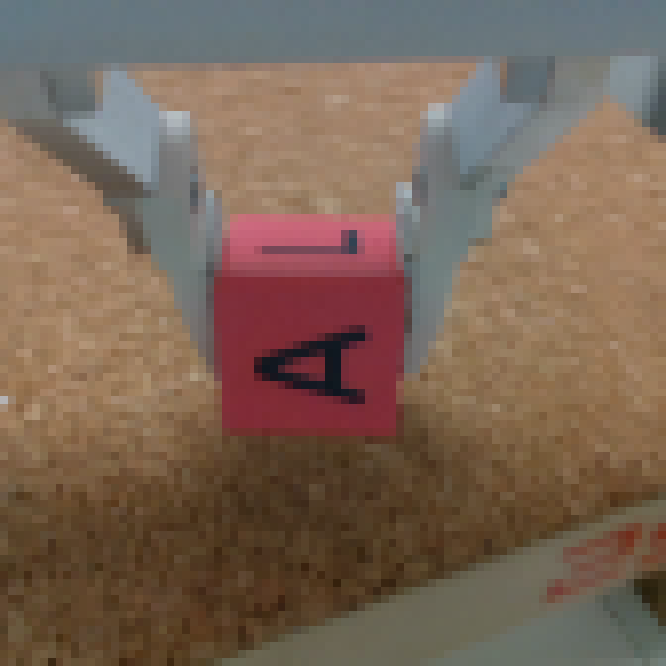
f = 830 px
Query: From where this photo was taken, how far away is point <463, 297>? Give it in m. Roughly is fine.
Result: Looks like 0.24 metres.
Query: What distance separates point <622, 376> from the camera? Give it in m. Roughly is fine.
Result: Around 0.22 metres.
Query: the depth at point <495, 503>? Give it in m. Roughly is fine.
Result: About 0.19 metres from the camera.
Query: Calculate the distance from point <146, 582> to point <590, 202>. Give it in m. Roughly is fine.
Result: Just about 0.18 metres.
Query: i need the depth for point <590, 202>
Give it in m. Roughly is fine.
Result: 0.27 metres.
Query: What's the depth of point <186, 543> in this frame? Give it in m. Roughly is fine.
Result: It's roughly 0.18 metres from the lens.
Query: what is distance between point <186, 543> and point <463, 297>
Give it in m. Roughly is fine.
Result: Best guess: 0.11 metres.
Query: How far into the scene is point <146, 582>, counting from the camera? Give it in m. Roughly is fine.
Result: Around 0.17 metres.
